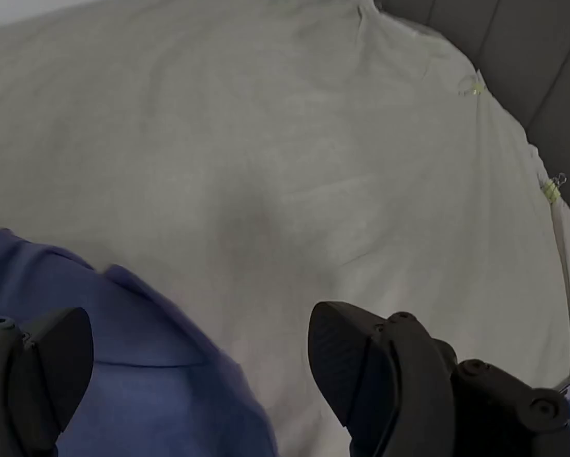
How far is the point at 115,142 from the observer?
9.36 inches

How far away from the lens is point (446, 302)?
21.4 centimetres

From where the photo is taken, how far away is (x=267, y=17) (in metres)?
0.452

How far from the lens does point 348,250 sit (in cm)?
22.3

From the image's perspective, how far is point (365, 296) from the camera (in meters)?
0.207

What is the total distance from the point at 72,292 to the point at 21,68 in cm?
42.6

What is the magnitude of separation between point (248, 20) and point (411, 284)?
0.487m

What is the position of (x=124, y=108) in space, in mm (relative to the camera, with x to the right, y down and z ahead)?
(-170, -129, 265)

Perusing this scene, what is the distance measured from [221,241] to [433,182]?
210 millimetres

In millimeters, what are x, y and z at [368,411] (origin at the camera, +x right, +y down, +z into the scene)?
(27, 53, 76)

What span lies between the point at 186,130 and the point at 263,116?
0.081 metres

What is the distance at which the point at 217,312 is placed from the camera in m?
0.186

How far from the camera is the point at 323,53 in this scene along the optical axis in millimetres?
380

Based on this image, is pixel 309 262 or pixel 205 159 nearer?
pixel 309 262

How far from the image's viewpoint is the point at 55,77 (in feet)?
0.921

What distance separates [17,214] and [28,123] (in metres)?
0.138

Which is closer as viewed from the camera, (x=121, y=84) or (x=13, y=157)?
(x=13, y=157)

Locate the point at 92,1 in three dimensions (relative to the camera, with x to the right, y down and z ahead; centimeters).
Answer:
(-50.2, -62.5, 51.3)

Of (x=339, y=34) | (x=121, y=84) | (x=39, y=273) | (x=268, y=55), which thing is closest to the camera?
(x=39, y=273)

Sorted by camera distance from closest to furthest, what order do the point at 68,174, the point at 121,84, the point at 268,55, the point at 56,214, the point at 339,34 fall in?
the point at 56,214 < the point at 68,174 < the point at 121,84 < the point at 268,55 < the point at 339,34

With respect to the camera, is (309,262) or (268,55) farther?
(268,55)

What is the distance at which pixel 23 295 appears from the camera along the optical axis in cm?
14.8

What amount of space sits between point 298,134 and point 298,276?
0.467ft
